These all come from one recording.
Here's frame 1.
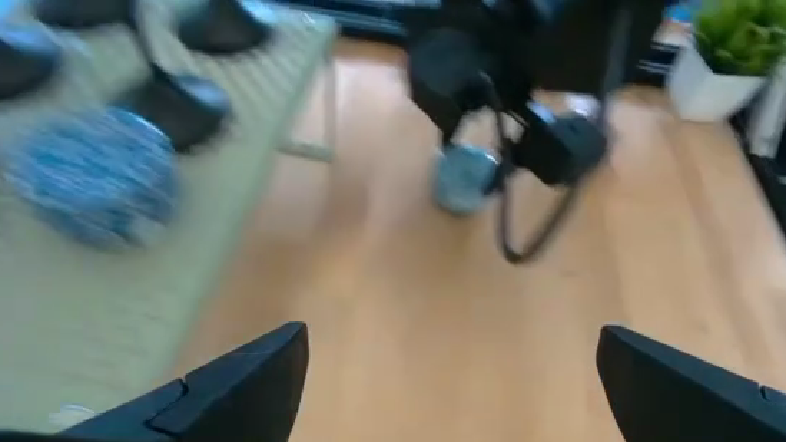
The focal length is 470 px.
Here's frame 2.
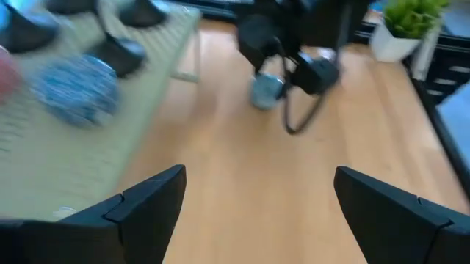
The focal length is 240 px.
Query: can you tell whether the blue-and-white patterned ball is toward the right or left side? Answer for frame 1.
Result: left
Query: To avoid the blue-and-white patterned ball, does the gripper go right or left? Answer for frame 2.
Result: right
